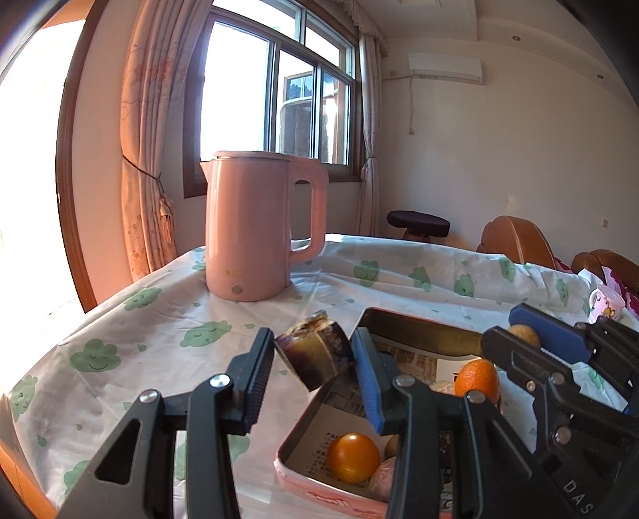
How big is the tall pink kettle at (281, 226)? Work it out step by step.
True span: about 18.2 cm
Edges: (205, 226), (325, 226)
Span in pixels = 325 - 205 = 120 px
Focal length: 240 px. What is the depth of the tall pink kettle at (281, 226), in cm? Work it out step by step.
Depth = focal length * true span / span in pixels = 240 * 18.2 / 120 = 36.4 cm
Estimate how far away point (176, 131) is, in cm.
76.0
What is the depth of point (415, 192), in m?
2.293
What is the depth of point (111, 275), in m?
0.693
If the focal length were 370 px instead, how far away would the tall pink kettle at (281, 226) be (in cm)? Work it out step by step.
Depth = focal length * true span / span in pixels = 370 * 18.2 / 120 = 56.1 cm
